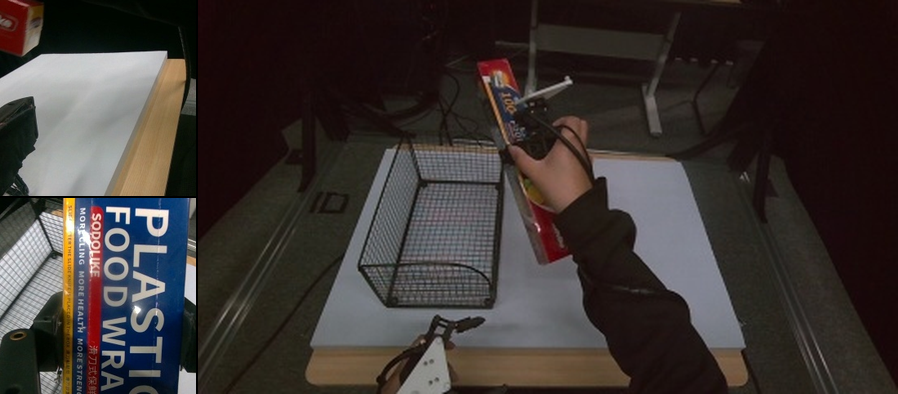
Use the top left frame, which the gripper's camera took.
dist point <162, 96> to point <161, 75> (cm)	9.4
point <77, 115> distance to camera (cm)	34.5
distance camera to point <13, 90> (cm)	50.5
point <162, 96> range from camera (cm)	36.5
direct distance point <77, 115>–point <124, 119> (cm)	9.3
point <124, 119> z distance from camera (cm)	30.7
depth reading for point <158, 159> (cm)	24.5
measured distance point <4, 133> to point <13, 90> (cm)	48.0
